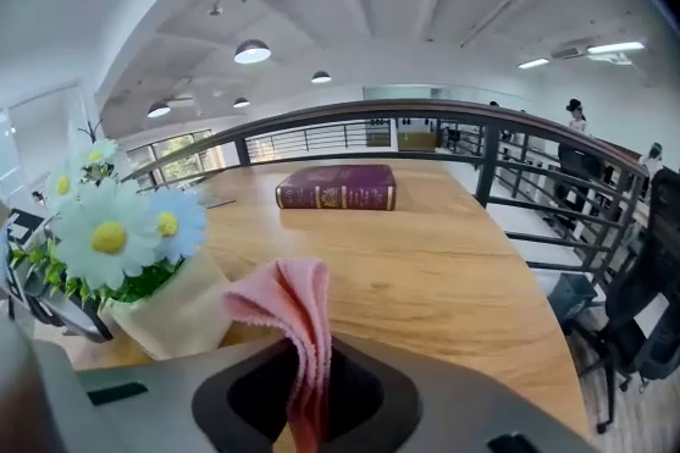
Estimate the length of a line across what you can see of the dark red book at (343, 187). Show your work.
Physical size ≈ 21.7 cm
Opposite edges: (276, 187), (396, 187)
Apparent size = 396 - 276 = 120 px
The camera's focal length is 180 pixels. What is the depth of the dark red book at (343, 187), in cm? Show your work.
Distance from the camera = focal length · physical size / apparent size = 180 · 21.7 / 120 = 32.5 cm
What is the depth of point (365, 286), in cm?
18.1
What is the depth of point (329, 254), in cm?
23.1
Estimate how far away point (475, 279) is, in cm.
15.9
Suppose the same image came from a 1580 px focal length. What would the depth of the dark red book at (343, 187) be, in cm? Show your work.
Distance from the camera = focal length · physical size / apparent size = 1580 · 21.7 / 120 = 285.7 cm
